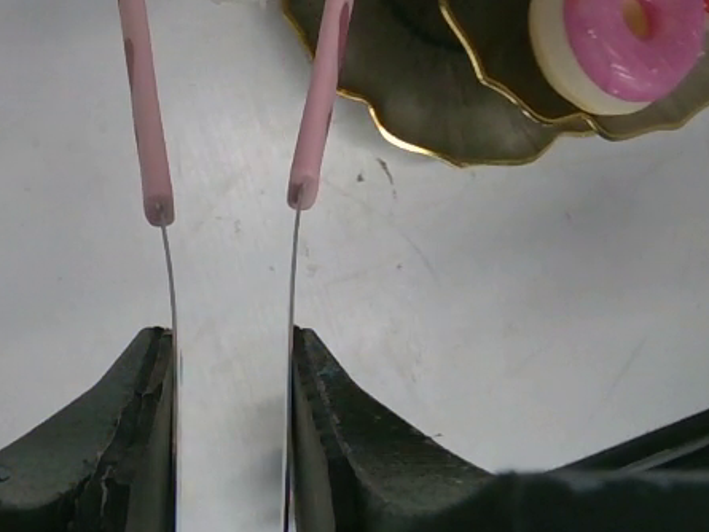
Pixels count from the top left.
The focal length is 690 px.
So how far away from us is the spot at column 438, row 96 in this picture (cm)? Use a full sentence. The range from the camera to the spot at column 438, row 96 is 40 centimetres.
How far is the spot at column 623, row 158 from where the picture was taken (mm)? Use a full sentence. The depth of the spot at column 623, row 158 is 472 millimetres.
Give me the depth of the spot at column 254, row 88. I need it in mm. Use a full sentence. Relative to the camera, the spot at column 254, row 88 sits at a depth of 385 millimetres.
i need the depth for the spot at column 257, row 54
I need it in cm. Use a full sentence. From the viewpoint of this photo, the spot at column 257, row 54 is 38 centimetres away.
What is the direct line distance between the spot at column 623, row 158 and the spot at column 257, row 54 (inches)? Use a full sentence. The vector from the spot at column 623, row 158 to the spot at column 257, row 54 has a length of 10 inches.
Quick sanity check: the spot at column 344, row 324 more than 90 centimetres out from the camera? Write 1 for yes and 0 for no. 0
